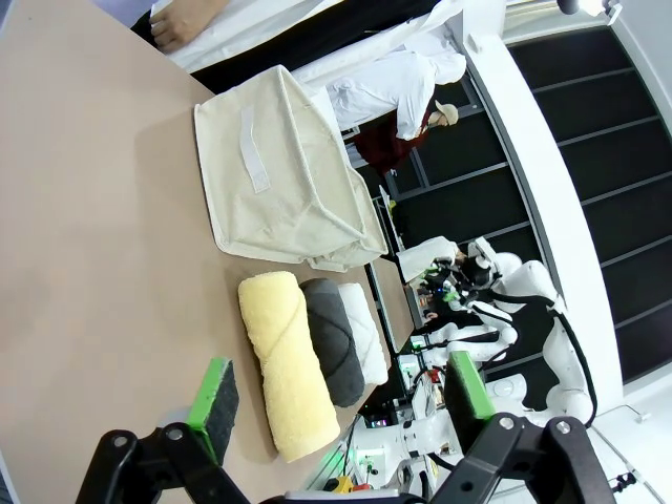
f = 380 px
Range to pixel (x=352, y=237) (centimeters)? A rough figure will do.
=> Around 61 cm
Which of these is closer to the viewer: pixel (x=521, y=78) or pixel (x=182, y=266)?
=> Pixel (x=182, y=266)
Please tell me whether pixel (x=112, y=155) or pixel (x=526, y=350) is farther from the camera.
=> Pixel (x=526, y=350)
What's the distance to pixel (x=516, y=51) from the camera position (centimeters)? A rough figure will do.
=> Around 379 cm
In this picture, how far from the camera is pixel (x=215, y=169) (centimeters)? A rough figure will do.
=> Around 45 cm
